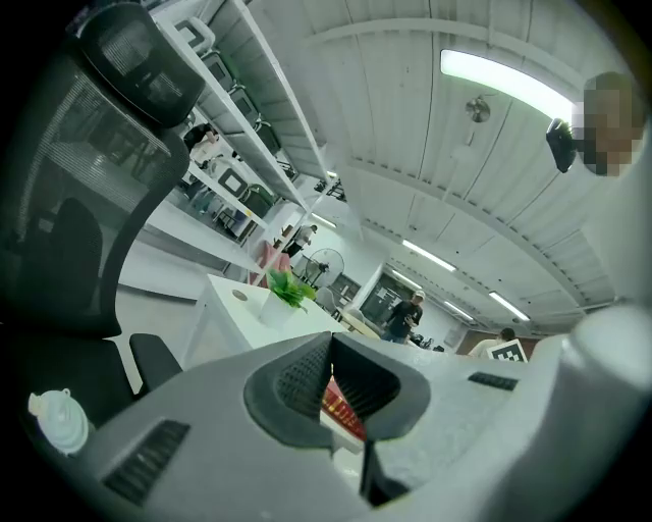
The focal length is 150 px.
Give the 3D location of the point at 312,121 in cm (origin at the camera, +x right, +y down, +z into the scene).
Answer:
(-23.7, -199.9, 182.4)

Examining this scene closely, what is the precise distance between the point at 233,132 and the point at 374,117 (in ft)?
5.428

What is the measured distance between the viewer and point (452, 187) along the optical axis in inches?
64.03

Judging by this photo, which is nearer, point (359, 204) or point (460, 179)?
point (460, 179)

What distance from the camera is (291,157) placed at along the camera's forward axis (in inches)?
64.27

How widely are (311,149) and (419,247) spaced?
2.593 meters

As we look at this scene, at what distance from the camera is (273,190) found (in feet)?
5.786

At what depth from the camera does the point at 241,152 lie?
1178 mm

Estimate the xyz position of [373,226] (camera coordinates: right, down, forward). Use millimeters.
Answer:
(1237, -838, 4084)

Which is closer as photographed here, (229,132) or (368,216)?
(229,132)

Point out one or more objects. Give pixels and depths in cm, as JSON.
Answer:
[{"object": "plant", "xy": [289, 292], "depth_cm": 42.6}]

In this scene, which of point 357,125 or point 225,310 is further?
point 357,125

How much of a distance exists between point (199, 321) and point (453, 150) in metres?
2.420

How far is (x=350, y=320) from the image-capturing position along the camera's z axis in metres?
1.738

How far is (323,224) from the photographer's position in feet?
17.993

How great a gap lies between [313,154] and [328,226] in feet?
13.394

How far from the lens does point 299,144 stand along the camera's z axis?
131.0 centimetres

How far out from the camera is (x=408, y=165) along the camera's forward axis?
6.114 ft
